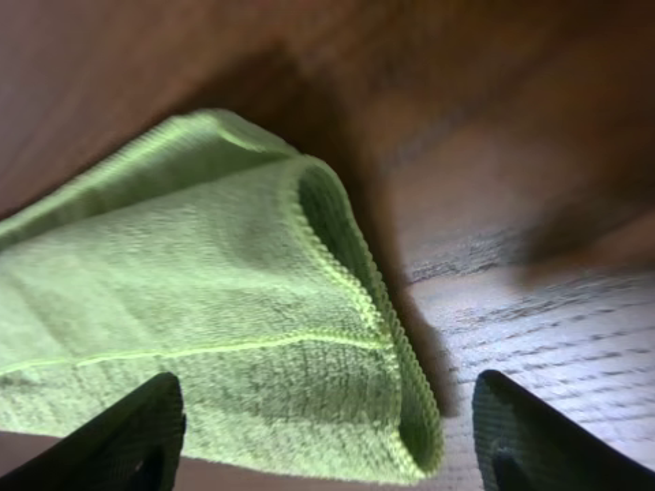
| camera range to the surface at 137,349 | 0.179 m |
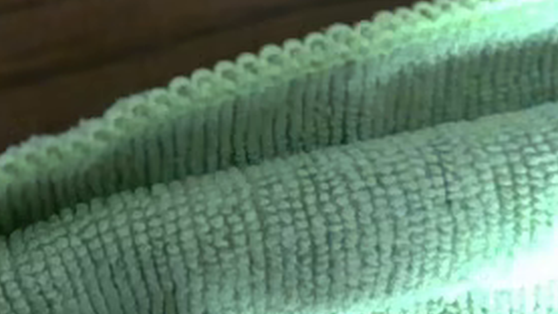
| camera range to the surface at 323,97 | 0.089 m |
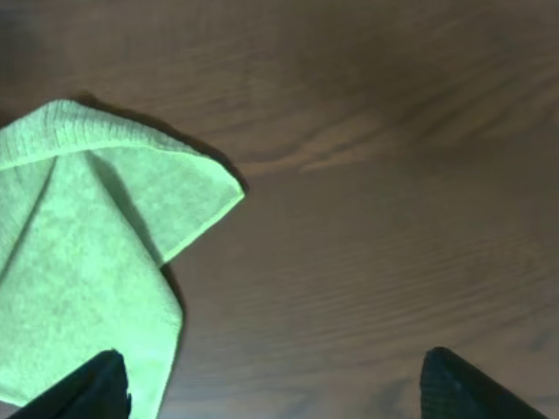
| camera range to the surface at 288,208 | 0.393 m |
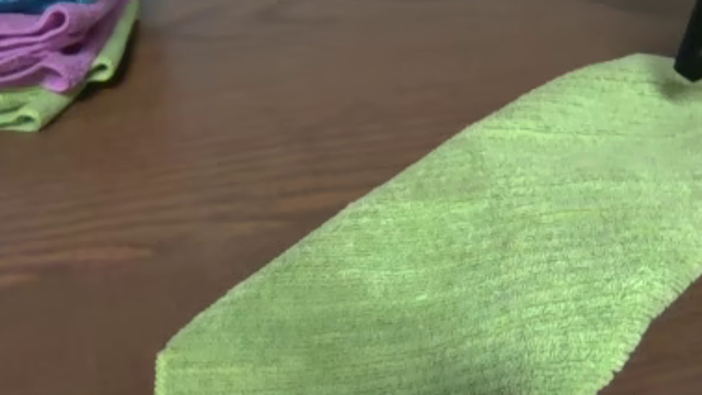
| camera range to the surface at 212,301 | 0.290 m |
